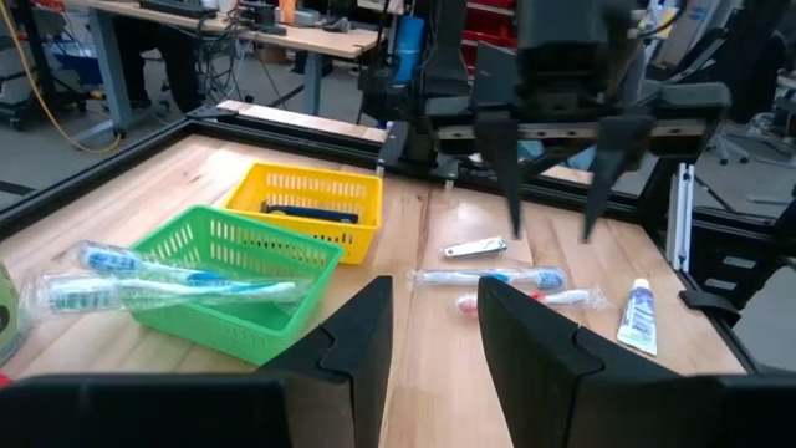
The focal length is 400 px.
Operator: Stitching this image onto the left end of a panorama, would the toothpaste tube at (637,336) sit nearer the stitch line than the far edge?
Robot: Yes.
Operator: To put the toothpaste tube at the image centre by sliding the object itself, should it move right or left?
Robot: Left.
